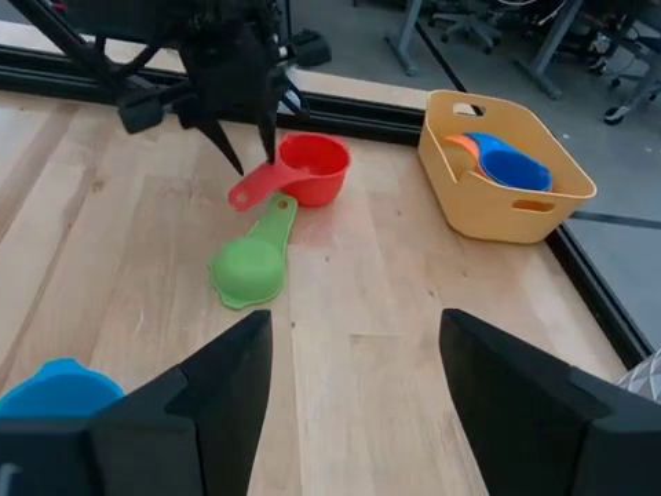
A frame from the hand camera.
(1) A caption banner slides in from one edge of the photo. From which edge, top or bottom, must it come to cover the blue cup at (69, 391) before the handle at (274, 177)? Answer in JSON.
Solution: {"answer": "bottom"}
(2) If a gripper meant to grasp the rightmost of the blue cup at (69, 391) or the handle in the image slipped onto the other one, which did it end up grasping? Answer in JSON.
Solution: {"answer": "the blue cup"}
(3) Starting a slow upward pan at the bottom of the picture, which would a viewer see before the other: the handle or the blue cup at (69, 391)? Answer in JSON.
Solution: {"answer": "the blue cup"}
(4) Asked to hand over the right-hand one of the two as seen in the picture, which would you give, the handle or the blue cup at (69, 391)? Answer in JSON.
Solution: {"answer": "the handle"}
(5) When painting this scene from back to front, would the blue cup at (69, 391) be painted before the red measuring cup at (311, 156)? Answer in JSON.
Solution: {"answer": "no"}
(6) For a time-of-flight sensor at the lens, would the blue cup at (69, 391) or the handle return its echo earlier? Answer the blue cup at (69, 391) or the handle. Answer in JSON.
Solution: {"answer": "the blue cup"}
